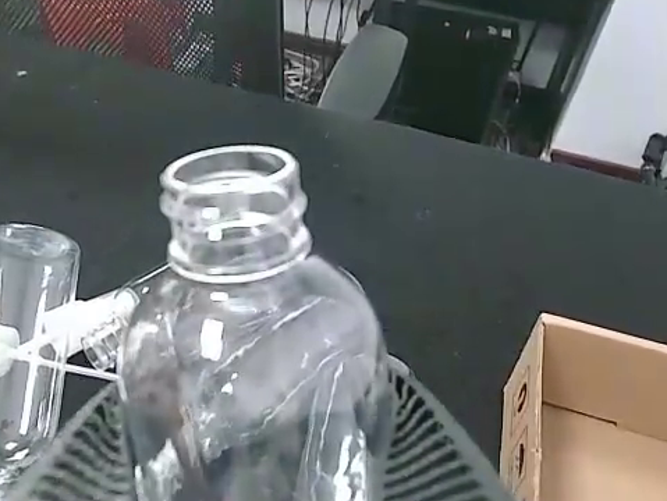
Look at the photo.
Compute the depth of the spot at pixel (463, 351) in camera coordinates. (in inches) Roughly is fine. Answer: About 12 inches.
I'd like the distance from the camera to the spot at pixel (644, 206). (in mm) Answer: About 401 millimeters.
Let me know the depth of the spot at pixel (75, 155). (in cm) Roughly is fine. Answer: About 38 centimeters.
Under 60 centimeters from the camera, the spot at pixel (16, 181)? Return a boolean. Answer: True
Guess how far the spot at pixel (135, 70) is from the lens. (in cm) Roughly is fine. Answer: About 47 centimeters.
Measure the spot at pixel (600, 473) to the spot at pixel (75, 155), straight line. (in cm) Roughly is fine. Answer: About 33 centimeters.
